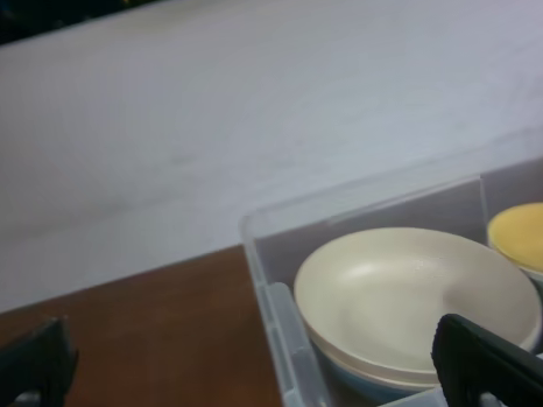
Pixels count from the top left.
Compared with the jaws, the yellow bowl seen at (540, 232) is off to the right.
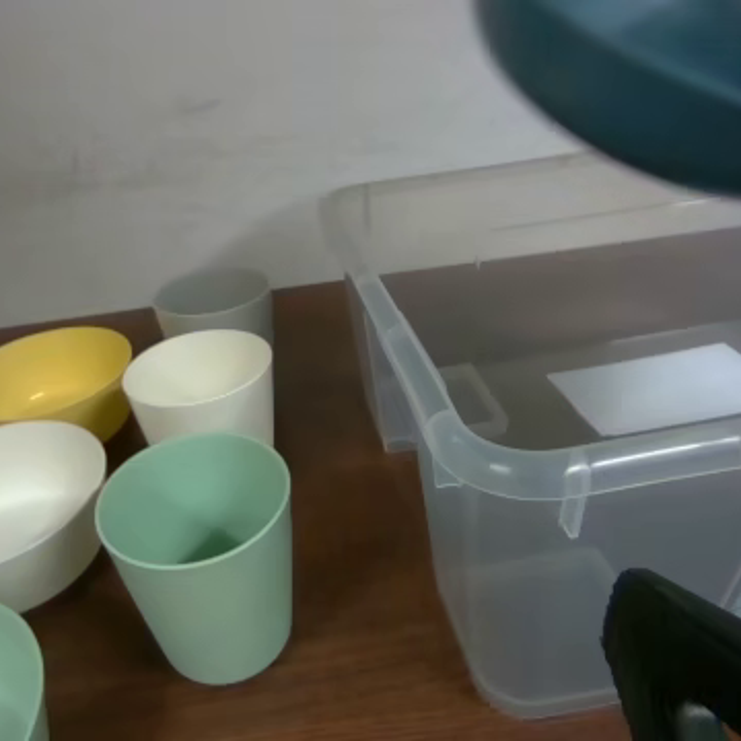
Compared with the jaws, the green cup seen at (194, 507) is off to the left.
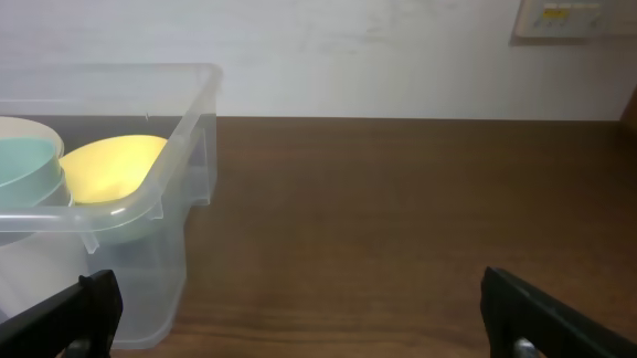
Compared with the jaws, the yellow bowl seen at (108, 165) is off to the left.
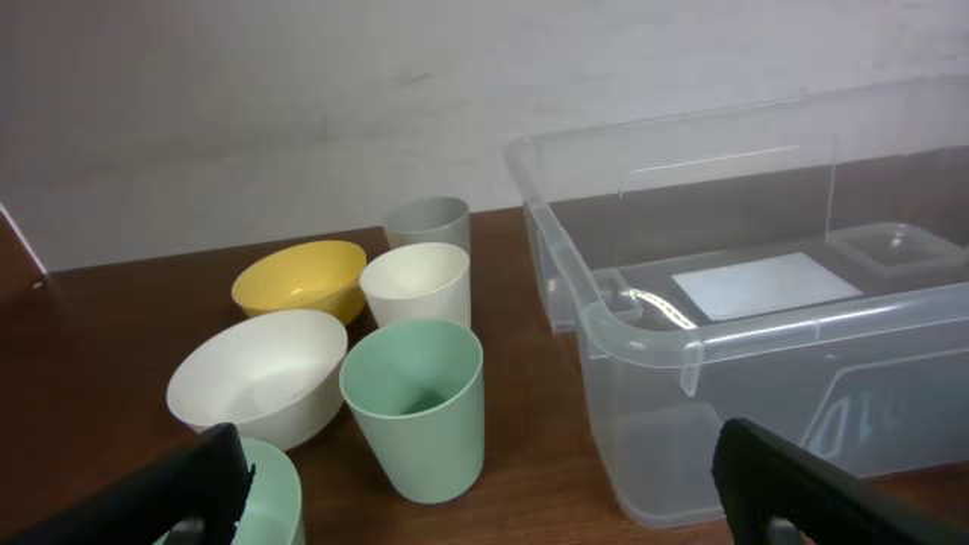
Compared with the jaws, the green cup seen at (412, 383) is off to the left.
